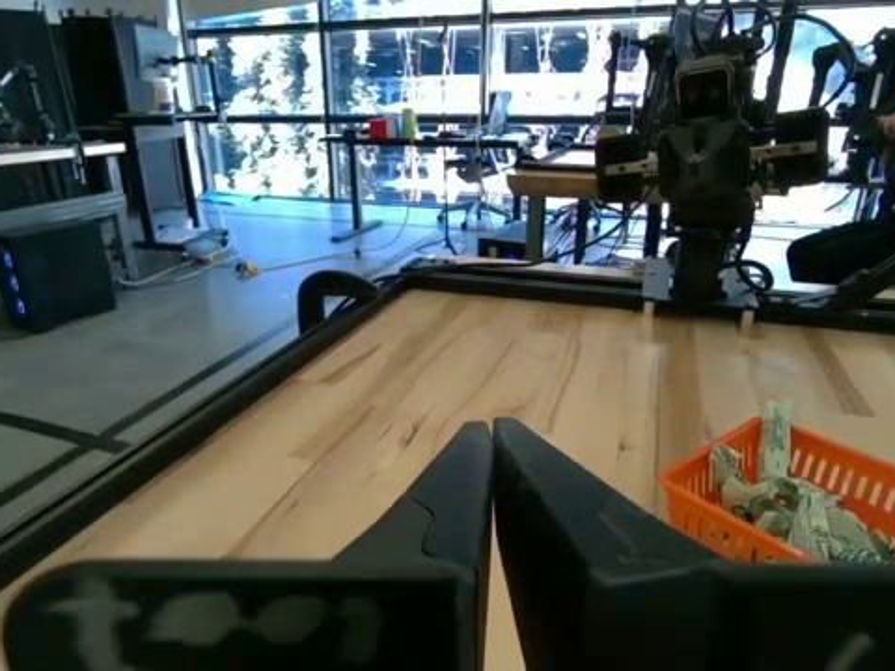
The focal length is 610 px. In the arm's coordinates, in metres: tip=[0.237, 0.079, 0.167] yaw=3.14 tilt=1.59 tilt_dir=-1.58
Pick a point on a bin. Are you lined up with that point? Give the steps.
Bin: pixel (894, 504)
Spot straight below the gripper: below the image
Offset right in the image ~ 0.231 m
Offset up in the image ~ 0.174 m
Image right, in the arm's axes = (cos(yaw), sin(yaw)) = (cos(3.14), sin(3.14)) = (-1.000, 0.002)
Image up, in the arm's axes = (-sin(yaw), cos(yaw)) = (-0.002, -1.000)
Move = offset right * image right + offset up * image up = 0.231 * (-1.000, 0.002) + 0.174 * (-0.002, -1.000) = (-0.231, -0.174) m
Goal = tip + move = (0.237, 0.079) + (-0.231, -0.174) = (0.006, -0.095) m
Distance to move = sqrt((-0.231)**2 + (-0.174)**2) = 0.289 m
Lined up (within 0.02 m)? 0.289 >= 0.02, so no
